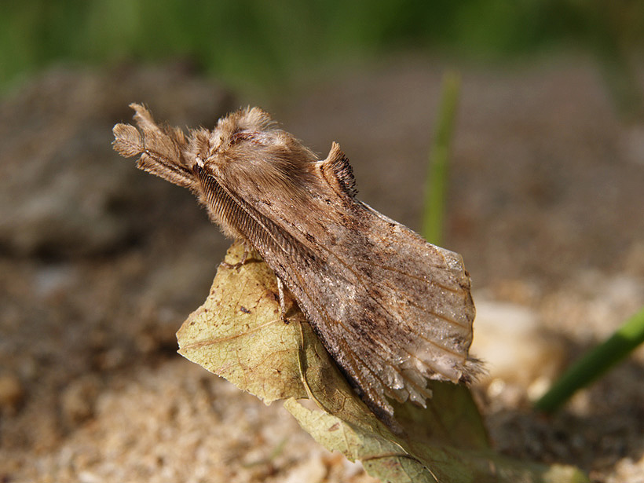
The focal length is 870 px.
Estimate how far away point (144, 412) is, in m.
0.067
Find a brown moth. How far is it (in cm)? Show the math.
Pixel: (323, 251)
Edges: (135, 104), (471, 377)
Apparent size = √((471 - 135)² + (377 - 104)²) = 433 px
Real size ≈ 2.4 cm
Depth = focal length · real size / apparent size = 870 · 2.4 / 433 = 4.8 cm
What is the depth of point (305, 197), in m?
0.048
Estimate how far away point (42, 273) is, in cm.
8.8
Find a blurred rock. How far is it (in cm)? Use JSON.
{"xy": [514, 345], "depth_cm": 7.1}
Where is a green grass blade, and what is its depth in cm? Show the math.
Pixel: (440, 161)
Edges: (430, 241), (451, 71)
Apparent size = √((451 - 430)² + (241 - 71)²) = 171 px
Real size ≈ 1.4 cm
Depth = focal length · real size / apparent size = 870 · 1.4 / 171 = 7.1 cm
